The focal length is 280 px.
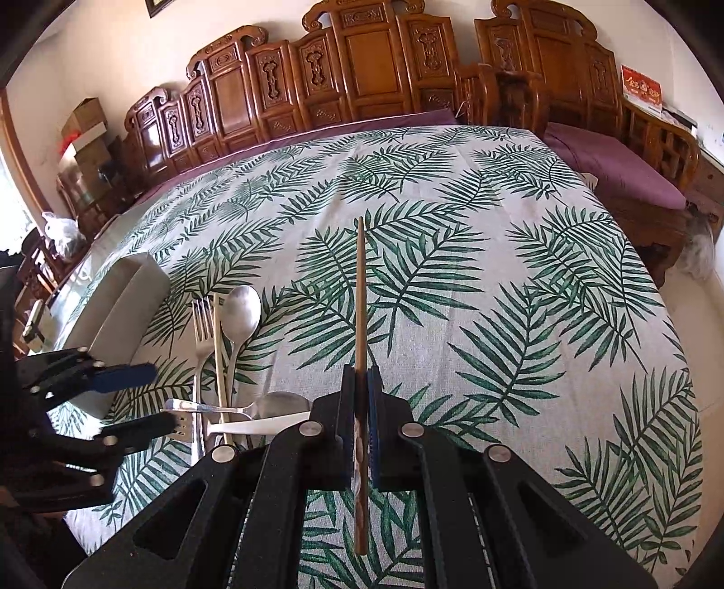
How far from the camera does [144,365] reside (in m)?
0.158

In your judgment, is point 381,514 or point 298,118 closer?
point 381,514

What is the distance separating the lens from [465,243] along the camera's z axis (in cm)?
23.6

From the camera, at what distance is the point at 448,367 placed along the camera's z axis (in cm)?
16.8

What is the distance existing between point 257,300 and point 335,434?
16.9cm

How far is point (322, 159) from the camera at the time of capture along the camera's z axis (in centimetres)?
43.7

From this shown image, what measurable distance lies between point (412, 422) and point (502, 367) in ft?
0.350

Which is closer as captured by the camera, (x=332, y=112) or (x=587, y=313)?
(x=587, y=313)

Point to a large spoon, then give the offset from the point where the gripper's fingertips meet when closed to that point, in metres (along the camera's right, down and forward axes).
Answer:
(242, 308), offset (-0.102, -0.034, 0.095)

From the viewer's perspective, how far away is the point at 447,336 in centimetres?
18.3

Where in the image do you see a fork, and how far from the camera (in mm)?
[202, 317], 246 mm

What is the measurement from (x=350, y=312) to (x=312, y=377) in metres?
0.058

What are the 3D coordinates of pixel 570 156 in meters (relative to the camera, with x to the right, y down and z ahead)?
(0.547, -0.390, 0.493)

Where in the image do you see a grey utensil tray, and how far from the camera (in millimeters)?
(131, 299), 234 millimeters

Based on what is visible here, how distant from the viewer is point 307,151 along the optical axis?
1.613ft

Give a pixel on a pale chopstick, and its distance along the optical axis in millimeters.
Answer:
(218,358), 199 millimeters

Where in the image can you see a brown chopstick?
(360, 295)

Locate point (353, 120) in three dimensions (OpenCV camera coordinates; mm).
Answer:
(-32, -795, 1007)

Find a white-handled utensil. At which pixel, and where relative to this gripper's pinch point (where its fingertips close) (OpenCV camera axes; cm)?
(254,427), offset (-7.0, 4.2, 2.9)

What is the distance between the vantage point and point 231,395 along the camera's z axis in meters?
0.185

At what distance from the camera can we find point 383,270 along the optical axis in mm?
235
